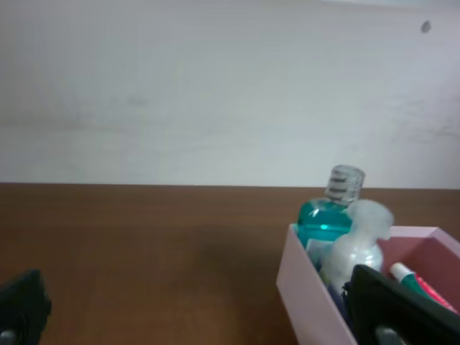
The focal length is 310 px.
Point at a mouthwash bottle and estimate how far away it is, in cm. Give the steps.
Position in the image: (324, 220)
Endpoints: (303, 246), (363, 172)
Size in the image = √((363 − 303)² + (246 − 172)²) = 95 px
True size ≈ 10.1 cm
Depth = focal length × true size ÷ size in the image = 310 × 10.1 ÷ 95 = 33.0 cm
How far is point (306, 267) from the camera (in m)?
0.32
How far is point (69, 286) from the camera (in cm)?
37.9
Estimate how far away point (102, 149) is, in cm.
60.1
